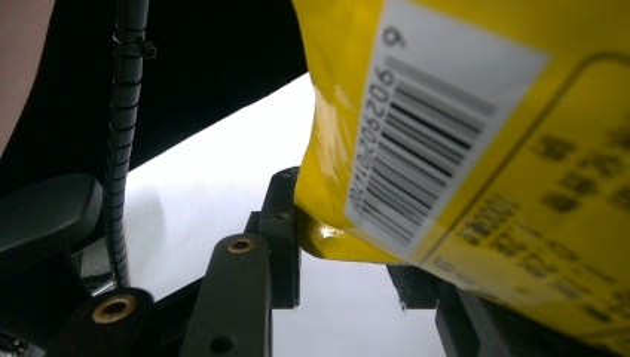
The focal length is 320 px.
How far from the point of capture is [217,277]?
6.5 centimetres

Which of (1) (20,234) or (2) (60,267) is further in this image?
(2) (60,267)

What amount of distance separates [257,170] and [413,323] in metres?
0.208

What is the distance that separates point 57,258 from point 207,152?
175 mm

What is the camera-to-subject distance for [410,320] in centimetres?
19.1

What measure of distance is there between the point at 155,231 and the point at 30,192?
0.104 meters

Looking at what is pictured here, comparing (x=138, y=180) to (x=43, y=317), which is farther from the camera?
(x=138, y=180)

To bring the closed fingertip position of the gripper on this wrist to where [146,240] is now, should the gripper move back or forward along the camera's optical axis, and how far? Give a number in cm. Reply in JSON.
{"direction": "forward", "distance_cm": 20.1}

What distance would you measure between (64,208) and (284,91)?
0.273m

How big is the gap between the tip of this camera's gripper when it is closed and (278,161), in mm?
227

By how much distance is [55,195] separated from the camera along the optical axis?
10.56 inches

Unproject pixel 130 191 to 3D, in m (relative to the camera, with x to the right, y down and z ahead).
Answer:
(-0.217, 0.014, 0.379)

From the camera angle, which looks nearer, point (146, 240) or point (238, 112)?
point (146, 240)

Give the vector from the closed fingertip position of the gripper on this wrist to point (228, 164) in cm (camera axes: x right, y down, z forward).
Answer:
(-10.4, -2.5, 24.5)

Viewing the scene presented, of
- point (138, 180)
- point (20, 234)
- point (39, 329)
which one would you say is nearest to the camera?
point (20, 234)

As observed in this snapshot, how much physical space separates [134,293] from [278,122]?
0.332 metres

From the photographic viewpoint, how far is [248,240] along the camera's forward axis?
77 mm

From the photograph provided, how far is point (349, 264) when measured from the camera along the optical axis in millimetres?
230

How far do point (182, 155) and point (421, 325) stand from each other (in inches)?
13.00

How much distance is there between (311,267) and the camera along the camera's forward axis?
0.238 meters

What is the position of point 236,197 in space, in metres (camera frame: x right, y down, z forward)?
(-0.075, 0.017, 0.316)

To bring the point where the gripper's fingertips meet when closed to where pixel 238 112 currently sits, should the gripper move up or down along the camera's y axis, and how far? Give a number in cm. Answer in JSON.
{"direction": "up", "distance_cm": 9.7}

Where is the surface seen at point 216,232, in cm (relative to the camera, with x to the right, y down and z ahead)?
(-8.8, 4.8, 29.1)

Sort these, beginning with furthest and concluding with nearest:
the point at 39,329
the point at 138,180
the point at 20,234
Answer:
the point at 138,180
the point at 39,329
the point at 20,234

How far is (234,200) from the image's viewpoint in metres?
0.314

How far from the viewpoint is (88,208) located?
0.856 ft

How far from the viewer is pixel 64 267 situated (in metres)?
0.287
